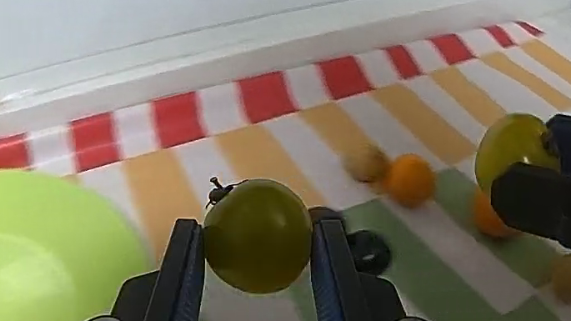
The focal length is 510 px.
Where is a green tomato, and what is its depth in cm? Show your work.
Position in the image: (255, 232)
Endpoints: (257, 179), (257, 293)
Apparent size = 293 - 179 = 114 px
True size ≈ 2.9 cm
Depth = focal length · true size / apparent size = 510 · 2.9 / 114 = 13.0 cm
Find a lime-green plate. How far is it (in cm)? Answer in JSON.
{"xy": [19, 254], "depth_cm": 26.8}
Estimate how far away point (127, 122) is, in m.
0.36
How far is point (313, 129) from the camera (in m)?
0.38
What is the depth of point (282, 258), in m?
0.12
